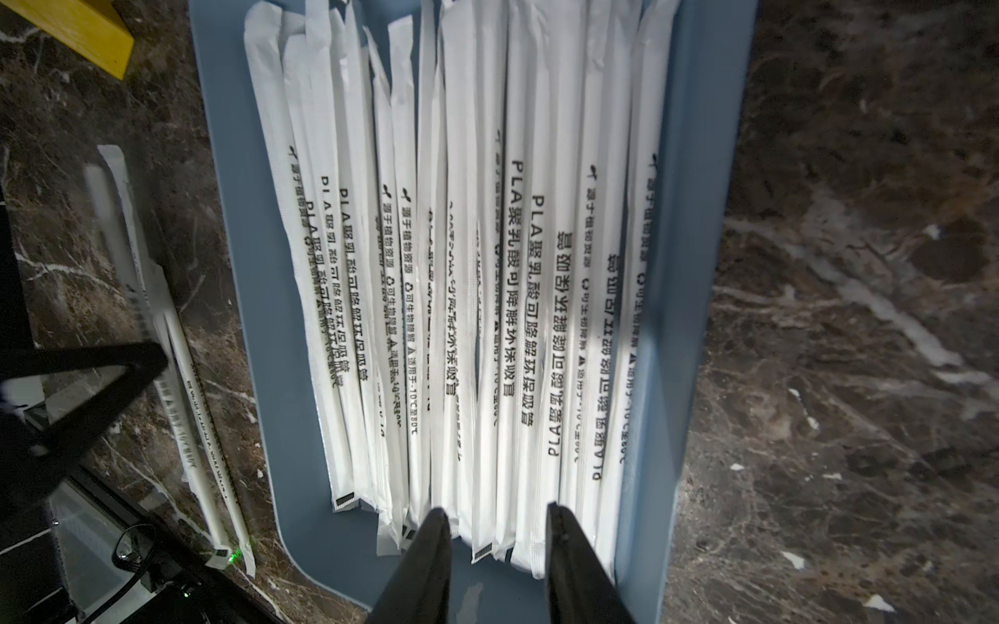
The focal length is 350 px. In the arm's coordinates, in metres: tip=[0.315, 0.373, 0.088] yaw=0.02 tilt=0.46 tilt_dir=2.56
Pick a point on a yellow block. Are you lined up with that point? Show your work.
Yellow block: pixel (85, 24)
Spot straight below the gripper: (552, 414)
Offset right in the picture ≈ -0.269 m
Offset up in the picture ≈ 0.180 m
Picture right, in the arm's axes = (cos(yaw), sin(yaw)) = (cos(0.02), sin(0.02)) = (1.000, 0.020)
Picture up, in the arm's axes = (-sin(yaw), cos(yaw)) = (-0.020, 1.000)
Move = offset right * picture right + offset up * picture up = -0.269 * (1.000, 0.020) + 0.180 * (-0.020, 1.000) = (-0.273, 0.175) m
Target = tip + move = (0.315, 0.373) + (-0.273, 0.175) = (0.042, 0.548) m
Length of the move = sqrt((-0.273)^2 + 0.175^2) = 0.324 m
Lined up (within 0.02 m)? 0.324 >= 0.02, so no
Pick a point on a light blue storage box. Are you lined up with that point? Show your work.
Light blue storage box: pixel (328, 540)
Spot straight below the gripper: (552, 414)
Offset right in the picture ≈ -0.120 m
Offset up in the picture ≈ -0.086 m
Picture right, in the arm's axes = (cos(yaw), sin(yaw)) = (cos(0.02), sin(0.02)) = (1.000, 0.020)
Picture up, in the arm's axes = (-sin(yaw), cos(yaw)) = (-0.020, 1.000)
Move = offset right * picture right + offset up * picture up = -0.120 * (1.000, 0.020) + (-0.086) * (-0.020, 1.000) = (-0.118, -0.088) m
Target = tip + move = (0.315, 0.373) + (-0.118, -0.088) = (0.197, 0.285) m
Length of the move = sqrt((-0.118)^2 + (-0.088)^2) = 0.147 m
Lined up (within 0.02 m)? 0.147 >= 0.02, so no
